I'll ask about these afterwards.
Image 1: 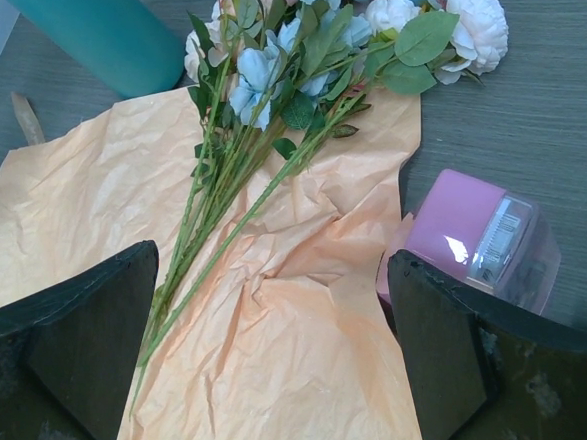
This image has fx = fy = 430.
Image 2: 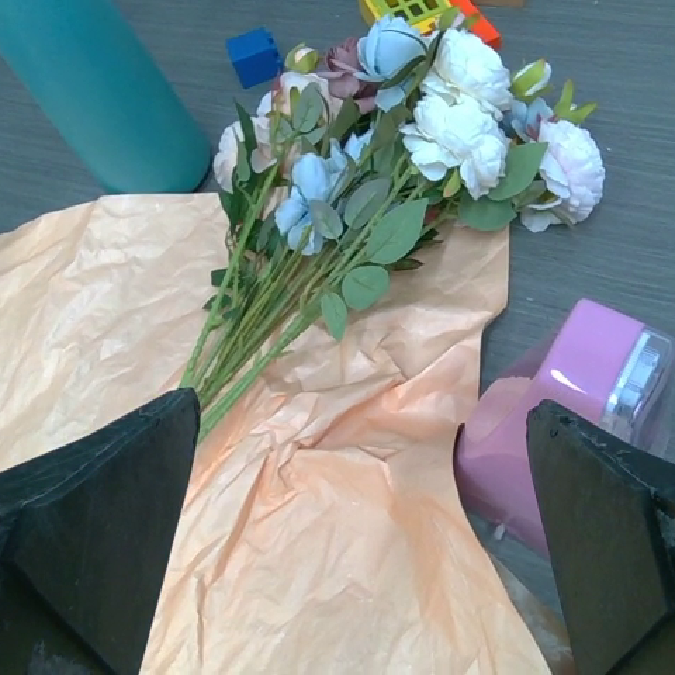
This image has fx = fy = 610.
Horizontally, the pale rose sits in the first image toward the right.
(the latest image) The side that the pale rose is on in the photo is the right.
